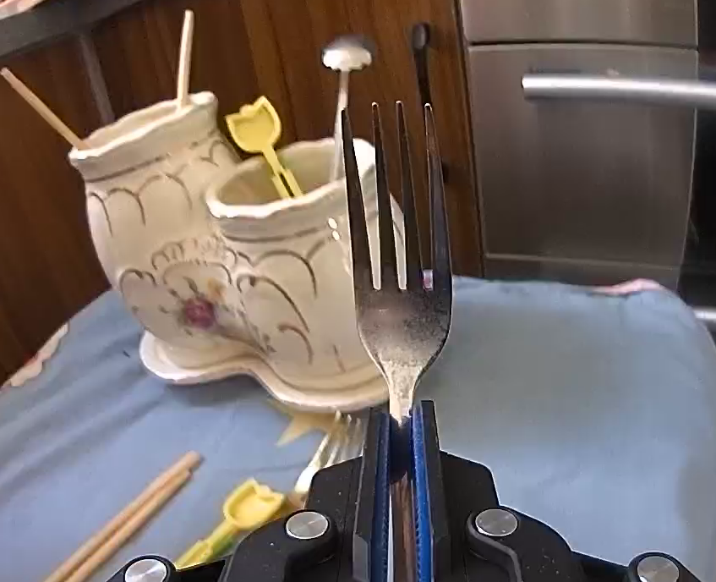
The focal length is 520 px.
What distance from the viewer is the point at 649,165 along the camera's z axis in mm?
399

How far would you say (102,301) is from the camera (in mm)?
392

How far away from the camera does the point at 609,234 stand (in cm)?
45.3

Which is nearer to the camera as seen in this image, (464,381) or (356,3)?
(464,381)

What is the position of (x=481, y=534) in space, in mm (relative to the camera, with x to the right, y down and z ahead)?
(19, 38, 73)

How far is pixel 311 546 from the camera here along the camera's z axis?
0.234 feet

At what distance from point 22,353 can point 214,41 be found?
1.394 feet

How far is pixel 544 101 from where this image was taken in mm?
409

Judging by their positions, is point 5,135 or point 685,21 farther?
point 5,135

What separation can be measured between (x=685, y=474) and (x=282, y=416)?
198 mm

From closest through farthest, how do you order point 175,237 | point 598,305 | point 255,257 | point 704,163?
point 255,257 → point 175,237 → point 598,305 → point 704,163

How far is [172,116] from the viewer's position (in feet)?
0.73

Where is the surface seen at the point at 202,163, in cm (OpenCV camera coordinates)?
(-7.5, -6.1, 23.7)

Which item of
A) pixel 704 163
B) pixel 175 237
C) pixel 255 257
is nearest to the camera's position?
pixel 255 257

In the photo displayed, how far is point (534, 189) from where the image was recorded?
46.1 cm

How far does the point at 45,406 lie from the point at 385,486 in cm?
30.5

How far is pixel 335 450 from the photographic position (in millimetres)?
238

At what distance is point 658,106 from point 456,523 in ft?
1.24

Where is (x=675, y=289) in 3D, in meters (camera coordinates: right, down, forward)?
(0.316, -0.002, 0.452)

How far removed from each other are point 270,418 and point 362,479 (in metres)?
0.19

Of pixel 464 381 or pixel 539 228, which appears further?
pixel 539 228

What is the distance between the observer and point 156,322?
26.3 cm

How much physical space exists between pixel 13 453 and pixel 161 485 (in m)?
0.13
